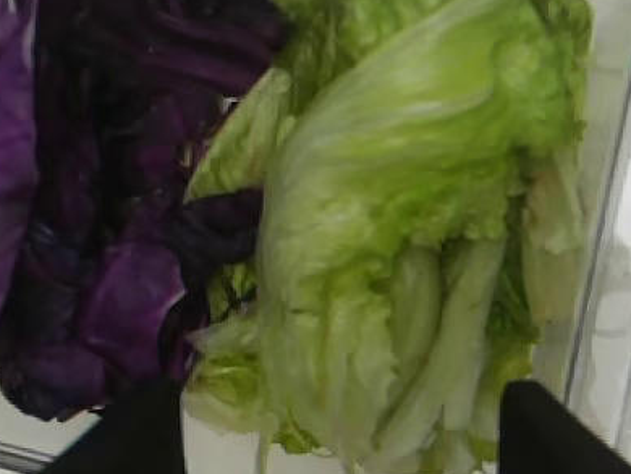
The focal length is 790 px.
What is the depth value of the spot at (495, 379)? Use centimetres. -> 18.4 cm
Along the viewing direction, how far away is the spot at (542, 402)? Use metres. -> 0.108 m
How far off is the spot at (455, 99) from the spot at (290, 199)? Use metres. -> 0.042 m
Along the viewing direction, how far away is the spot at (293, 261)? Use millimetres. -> 171 mm
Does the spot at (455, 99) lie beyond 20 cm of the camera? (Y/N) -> N
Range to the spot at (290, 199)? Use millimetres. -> 170 mm
